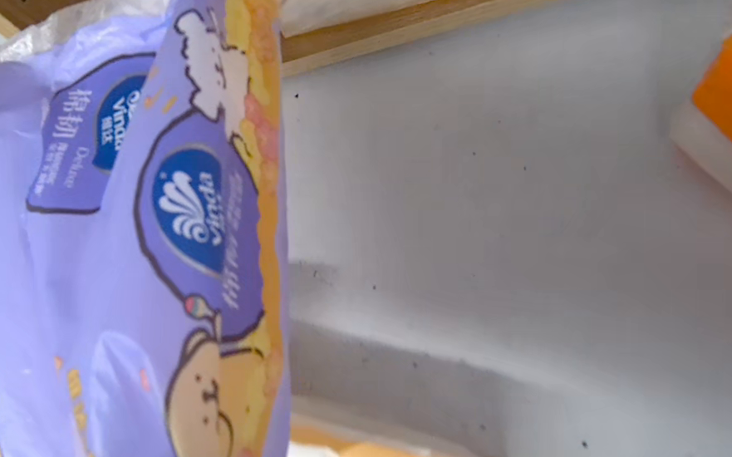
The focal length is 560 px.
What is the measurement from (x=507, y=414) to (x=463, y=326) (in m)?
0.033

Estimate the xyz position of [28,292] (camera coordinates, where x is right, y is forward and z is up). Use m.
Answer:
(-0.065, 0.096, -0.012)

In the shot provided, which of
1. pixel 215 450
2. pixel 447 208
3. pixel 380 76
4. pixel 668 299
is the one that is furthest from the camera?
pixel 380 76

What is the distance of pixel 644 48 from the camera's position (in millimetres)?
256

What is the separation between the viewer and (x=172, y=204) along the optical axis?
86 mm

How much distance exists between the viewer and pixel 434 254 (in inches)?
10.08

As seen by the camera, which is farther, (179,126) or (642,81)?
(642,81)

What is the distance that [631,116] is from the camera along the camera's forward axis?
0.250m

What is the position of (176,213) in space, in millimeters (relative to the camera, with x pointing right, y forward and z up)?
(-31, 86, 2)

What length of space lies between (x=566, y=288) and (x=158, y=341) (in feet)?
0.627

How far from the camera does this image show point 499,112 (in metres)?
0.265

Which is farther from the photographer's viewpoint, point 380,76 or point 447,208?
point 380,76

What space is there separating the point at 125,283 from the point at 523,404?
0.609 feet

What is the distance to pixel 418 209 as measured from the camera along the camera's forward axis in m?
0.263

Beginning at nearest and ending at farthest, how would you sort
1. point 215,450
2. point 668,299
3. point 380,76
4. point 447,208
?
point 215,450 → point 668,299 → point 447,208 → point 380,76

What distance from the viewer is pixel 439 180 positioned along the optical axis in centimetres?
26.5

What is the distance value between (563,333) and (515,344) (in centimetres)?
1.6

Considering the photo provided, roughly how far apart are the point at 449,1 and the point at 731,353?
0.157 m

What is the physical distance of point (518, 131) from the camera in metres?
0.261

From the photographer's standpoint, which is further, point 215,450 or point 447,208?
point 447,208

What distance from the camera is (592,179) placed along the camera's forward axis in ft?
0.814

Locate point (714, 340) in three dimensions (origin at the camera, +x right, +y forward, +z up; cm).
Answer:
(10.8, 22.4, -3.4)

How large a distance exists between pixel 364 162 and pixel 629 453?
0.470 ft
